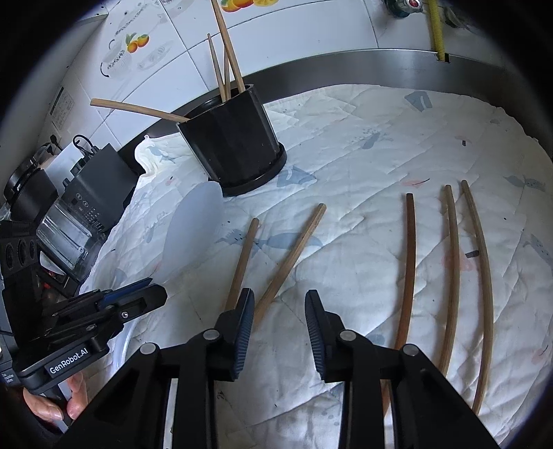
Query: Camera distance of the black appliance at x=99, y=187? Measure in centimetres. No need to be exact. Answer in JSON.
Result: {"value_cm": 33}
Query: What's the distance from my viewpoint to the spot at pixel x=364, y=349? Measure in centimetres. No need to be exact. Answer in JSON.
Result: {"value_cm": 7}
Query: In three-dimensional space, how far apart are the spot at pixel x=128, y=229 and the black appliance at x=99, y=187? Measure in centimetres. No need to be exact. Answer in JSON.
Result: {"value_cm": 15}
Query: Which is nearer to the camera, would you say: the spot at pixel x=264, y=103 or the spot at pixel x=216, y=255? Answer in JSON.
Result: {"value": "spot at pixel x=216, y=255"}
